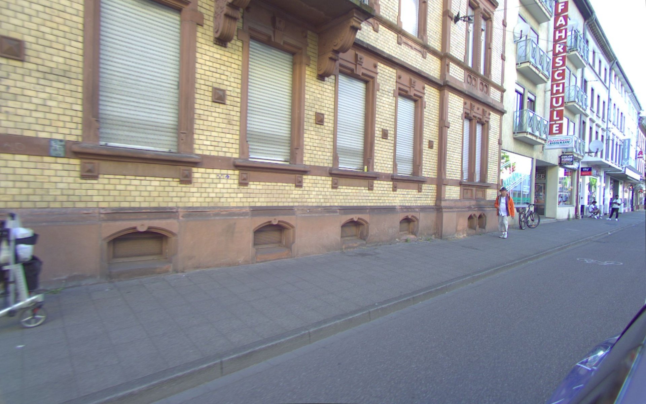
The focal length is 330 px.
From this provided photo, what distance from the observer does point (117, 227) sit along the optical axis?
447 centimetres

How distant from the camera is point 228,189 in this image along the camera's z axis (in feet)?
18.5

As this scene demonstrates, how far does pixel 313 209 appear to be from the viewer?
6844mm

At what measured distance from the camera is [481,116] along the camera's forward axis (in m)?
11.9

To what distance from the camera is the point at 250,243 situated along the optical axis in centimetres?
582

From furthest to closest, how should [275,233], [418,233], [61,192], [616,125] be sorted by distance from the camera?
[616,125], [418,233], [275,233], [61,192]

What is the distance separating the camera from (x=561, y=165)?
63.6ft

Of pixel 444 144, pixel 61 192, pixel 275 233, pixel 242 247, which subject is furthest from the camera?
pixel 444 144

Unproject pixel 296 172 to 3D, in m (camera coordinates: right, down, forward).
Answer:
(-0.44, -0.49, 6.56)

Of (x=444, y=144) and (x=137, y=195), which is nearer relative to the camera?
(x=137, y=195)

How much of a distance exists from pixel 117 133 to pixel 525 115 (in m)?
15.2

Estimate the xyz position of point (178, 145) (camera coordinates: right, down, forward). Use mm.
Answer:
(-2184, -780, 5203)

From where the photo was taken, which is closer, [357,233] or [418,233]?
[357,233]

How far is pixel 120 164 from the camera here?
14.9ft

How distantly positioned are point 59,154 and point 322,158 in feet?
14.5

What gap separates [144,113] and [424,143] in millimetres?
7422

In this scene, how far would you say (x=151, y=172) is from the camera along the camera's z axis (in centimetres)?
480

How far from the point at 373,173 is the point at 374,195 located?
55 cm

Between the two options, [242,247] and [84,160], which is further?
[242,247]

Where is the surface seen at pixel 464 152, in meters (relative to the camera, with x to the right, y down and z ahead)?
(4.98, -1.50, 11.42)

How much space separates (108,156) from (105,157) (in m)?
0.04

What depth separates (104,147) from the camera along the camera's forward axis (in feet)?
14.3

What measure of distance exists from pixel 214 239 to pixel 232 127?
1836mm
